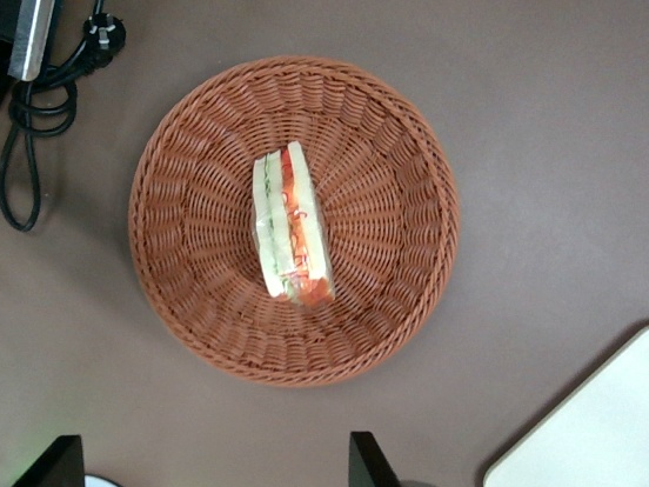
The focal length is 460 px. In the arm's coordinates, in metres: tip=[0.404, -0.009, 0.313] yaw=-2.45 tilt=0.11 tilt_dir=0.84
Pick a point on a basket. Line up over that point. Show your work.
Basket: at (191, 294)
Where the gripper would land: (293, 284)
Error right in the image: about -0.101 m
Error up in the image: about -0.007 m
Image right, in the arm's axes = (cos(yaw), sin(yaw)) = (cos(-2.45), sin(-2.45)) = (-0.770, -0.638)
Image up, in the arm's axes = (-sin(yaw), cos(yaw)) = (0.638, -0.770)
Move = error right * image right + error up * image up = -0.101 * (-0.770, -0.638) + (-0.007) * (0.638, -0.770) = (0.073, 0.070) m
Goal = tip + move = (0.404, -0.009) + (0.073, 0.070) = (0.477, 0.061) m
Distance to move = sqrt(0.073^2 + 0.070^2) = 0.101 m
Already lined up (within 0.02 m)? 0.101 >= 0.02, so no
